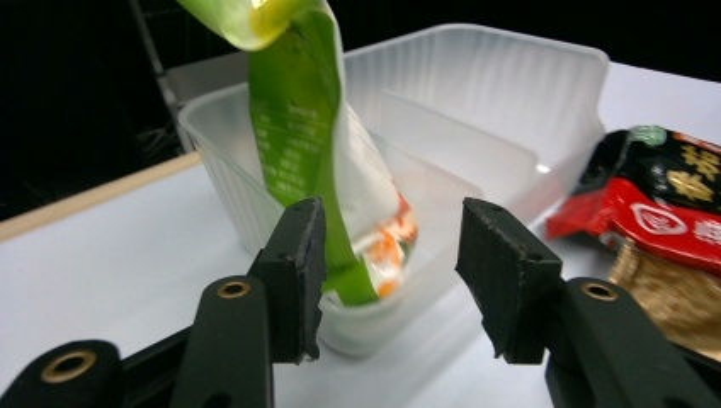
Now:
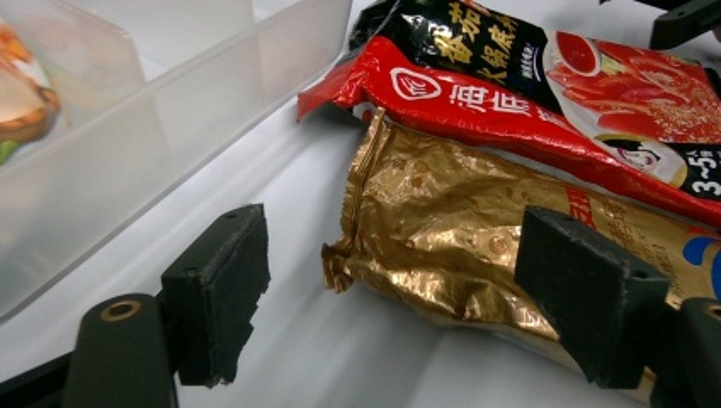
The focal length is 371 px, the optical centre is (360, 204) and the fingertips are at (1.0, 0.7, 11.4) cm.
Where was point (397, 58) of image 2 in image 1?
[637, 196]
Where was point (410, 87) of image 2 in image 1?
[653, 222]
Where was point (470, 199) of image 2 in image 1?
out of view
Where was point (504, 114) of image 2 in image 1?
out of view
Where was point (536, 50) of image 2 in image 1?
out of view
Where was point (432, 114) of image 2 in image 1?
[681, 248]
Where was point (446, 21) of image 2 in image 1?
[680, 162]
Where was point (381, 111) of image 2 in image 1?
[631, 242]
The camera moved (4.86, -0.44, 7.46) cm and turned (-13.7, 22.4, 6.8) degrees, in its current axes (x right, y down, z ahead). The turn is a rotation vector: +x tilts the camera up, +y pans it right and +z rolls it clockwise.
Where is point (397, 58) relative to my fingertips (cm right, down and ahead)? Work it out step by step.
In image 1: (637, 196)
Lens distortion: small
Without the rotation = (637, 196) rotated by (13.7, -22.4, -6.8) degrees = (454, 93)
Shift in x = 454 − 397 = 57 px
Pixels from centre = 454 − 360 = 94 px
Depth = (focal length × move right − pixels from centre × move ahead) / shift = (371 × 4.86 − 94 × 7.46) / 57 = (1803.06 − 701.24) / 57 = 1101.82 / 57 = 19.3 cm
Right of the camera = (x − centre x) × depth / focal length = (397 − 360) × 19.3 / 371 = 1.9 cm
Down from the camera = (y − centre y) × depth / focal length = (58 − 204) × 19.3 / 371 = -7.6 cm
Offset = (right, down, depth) − fingertips = (1.9, -7.6, 19.3) − (1.0, 0.7, 11.4) = (0.9, -8.3, 7.9) cm
Between the fingers? no
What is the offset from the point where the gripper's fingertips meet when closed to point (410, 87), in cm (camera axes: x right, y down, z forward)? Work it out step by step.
In image 1: (653, 222)
Lens distortion: small
Without the rotation = (653, 222) rotated by (13.7, -22.4, -6.8) degrees = (465, 115)
Shift in x = 465 − 410 = 55 px
Pixels from centre = 465 − 360 = 105 px
Depth = (focal length × move right − pixels from centre × move ahead) / shift = (371 × 4.86 − 105 × 7.46) / 55 = (1803.06 − 783.3) / 55 = 1019.76 / 55 = 18.5 cm
Right of the camera = (x − centre x) × depth / focal length = (410 − 360) × 18.5 / 371 = 2.5 cm
Down from the camera = (y − centre y) × depth / focal length = (87 − 204) × 18.5 / 371 = -5.8 cm
Offset = (right, down, depth) − fingertips = (2.5, -5.8, 18.5) − (1.0, 0.7, 11.4) = (1.5, -6.5, 7.1) cm
Between the fingers? no
